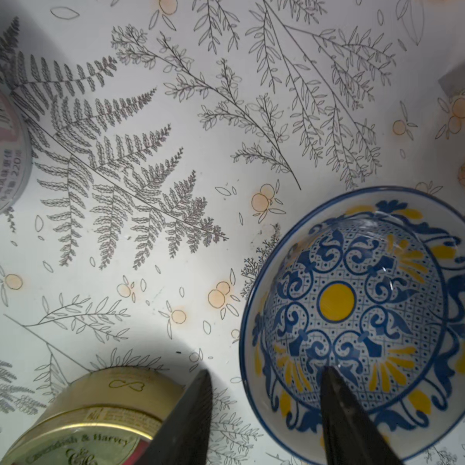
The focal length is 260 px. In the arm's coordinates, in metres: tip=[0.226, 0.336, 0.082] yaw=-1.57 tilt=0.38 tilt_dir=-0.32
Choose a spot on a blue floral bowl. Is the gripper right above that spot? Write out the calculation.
Blue floral bowl: at (374, 297)
Where the gripper would land: (260, 357)
Gap right in the image ≈ 0.075 m
Gap up in the image ≈ 0.008 m
Image right, in the arm's axes = (cos(yaw), sin(yaw)) = (cos(-1.57), sin(-1.57)) = (0.001, -1.000)
Image up, in the arm's axes = (-sin(yaw), cos(yaw)) = (1.000, 0.001)
Move = gap right × image right + gap up × image up = 0.075 × (0.001, -1.000) + 0.008 × (1.000, 0.001) = (0.008, -0.075) m
Goal = tip + move = (0.226, 0.336) + (0.008, -0.075) = (0.234, 0.261) m
Length of the move = √(0.008² + (-0.075)²) = 0.075 m
Lined up (within 0.02 m)? 0.075 ≥ 0.02, so no
